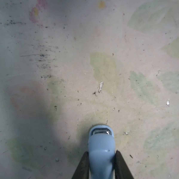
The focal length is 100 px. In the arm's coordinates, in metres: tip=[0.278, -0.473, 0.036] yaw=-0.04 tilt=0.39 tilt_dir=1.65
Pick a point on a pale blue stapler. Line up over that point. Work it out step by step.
Pale blue stapler: at (100, 144)
Going straight down, the gripper lands at: (100, 155)
Offset right in the image: about 0.001 m
Offset up in the image: about 0.013 m
Image right, in the arm's axes = (cos(yaw), sin(yaw)) = (cos(-0.04), sin(-0.04)) = (0.999, -0.040)
Image up, in the arm's axes = (-sin(yaw), cos(yaw)) = (0.040, 0.999)
Move = offset right * image right + offset up * image up = 0.001 * (0.999, -0.040) + 0.013 * (0.040, 0.999) = (0.002, 0.013) m
New position = tip + move = (0.278, -0.473) + (0.002, 0.013) = (0.280, -0.460) m
Length of the move = sqrt(0.002^2 + 0.013^2) = 0.013 m
Lined up before moving (within 0.02 m)? 0.013 < 0.02, so yes
